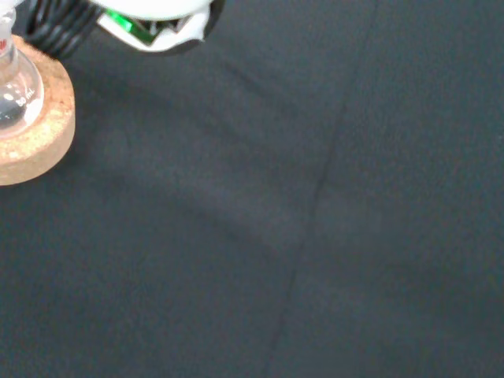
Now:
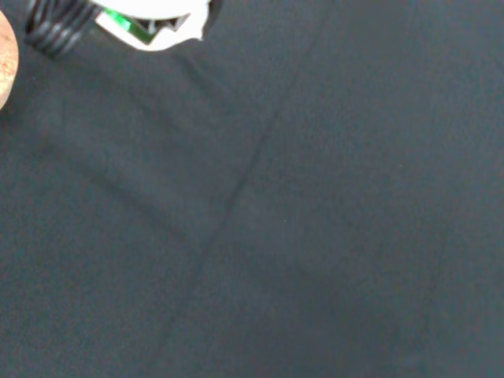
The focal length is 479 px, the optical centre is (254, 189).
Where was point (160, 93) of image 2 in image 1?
[219, 108]
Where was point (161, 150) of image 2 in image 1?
[229, 163]
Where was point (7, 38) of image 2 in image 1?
[61, 78]
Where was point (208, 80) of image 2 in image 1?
[265, 86]
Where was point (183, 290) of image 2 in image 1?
[280, 305]
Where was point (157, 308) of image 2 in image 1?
[256, 327]
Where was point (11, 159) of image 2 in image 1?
[85, 195]
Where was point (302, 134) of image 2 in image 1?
[378, 122]
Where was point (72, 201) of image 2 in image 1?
[150, 227]
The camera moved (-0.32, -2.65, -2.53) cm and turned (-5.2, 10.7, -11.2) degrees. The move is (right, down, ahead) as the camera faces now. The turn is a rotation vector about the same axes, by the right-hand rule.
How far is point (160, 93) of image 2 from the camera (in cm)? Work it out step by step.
In image 1: (219, 108)
Lens distortion: small
With the camera's turn undone = (219, 108) rotated by (5.2, -10.7, 11.2) degrees = (147, 45)
Parallax in y = 45 - 93 = -48 px
Pixels from centre = 45 - 189 = -144 px
Depth = (focal length * move down - pixels from centre * move ahead) / parallax = (479 * (-2.65) - (-144) * (-2.53)) / (-48) = (-1269.35 - 364.32) / (-48) = -1633.67 / (-48) = 34.0 cm
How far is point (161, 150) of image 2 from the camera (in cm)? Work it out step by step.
In image 1: (229, 163)
Lens distortion: small
With the camera's turn undone = (229, 163) rotated by (5.2, -10.7, 11.2) degrees = (147, 104)
Parallax in y = 104 - 150 = -46 px
Pixels from centre = 104 - 189 = -85 px
Depth = (focal length * move down - pixels from centre * move ahead) / parallax = (479 * (-2.65) - (-85) * (-2.53)) / (-46) = (-1269.35 - 215.05) / (-46) = -1484.4 / (-46) = 32.3 cm
